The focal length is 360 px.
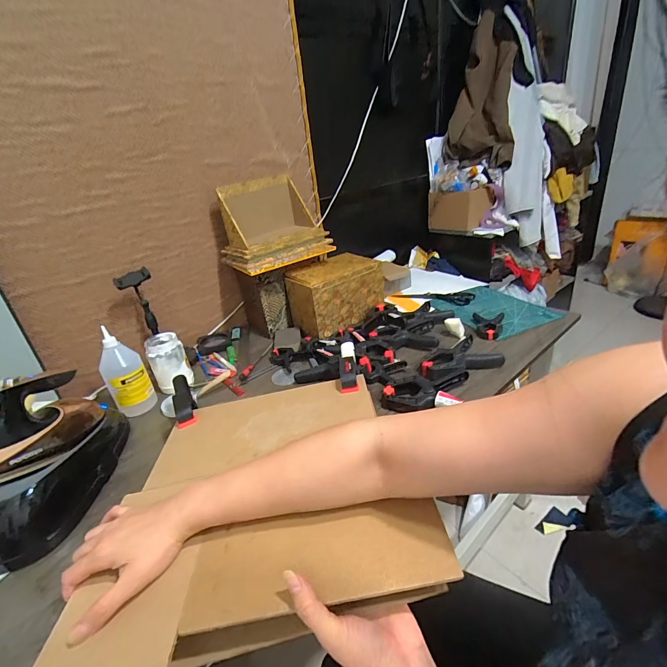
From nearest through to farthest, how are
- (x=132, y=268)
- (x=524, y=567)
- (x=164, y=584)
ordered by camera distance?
(x=164, y=584) < (x=132, y=268) < (x=524, y=567)

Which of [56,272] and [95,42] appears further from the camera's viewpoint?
[56,272]

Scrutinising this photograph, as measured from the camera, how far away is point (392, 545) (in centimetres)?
35.1

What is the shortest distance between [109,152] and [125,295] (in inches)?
12.78

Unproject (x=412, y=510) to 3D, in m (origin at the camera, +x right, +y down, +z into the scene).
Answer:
(0.084, 0.187, 0.375)

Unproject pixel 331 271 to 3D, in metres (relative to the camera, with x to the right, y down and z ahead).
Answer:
(-0.005, -0.165, 0.945)

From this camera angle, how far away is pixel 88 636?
1.070ft

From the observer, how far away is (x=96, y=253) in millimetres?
830

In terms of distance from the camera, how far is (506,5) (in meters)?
1.470

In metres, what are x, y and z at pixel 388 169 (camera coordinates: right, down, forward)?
(0.227, -0.673, 1.457)

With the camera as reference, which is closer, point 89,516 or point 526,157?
point 89,516

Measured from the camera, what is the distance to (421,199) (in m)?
1.619

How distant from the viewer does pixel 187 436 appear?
0.566 m

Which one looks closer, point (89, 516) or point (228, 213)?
point (89, 516)

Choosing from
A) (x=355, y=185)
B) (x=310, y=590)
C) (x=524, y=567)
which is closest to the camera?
(x=310, y=590)

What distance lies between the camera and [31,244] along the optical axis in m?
0.757

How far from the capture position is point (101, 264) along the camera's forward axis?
0.844 m

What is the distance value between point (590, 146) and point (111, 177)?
178.1 cm

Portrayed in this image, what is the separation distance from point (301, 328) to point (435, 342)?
36.0 centimetres

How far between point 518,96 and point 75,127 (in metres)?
1.512

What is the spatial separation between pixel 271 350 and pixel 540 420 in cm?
72.4

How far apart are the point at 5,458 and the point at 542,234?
185.9cm

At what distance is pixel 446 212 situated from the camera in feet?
4.919
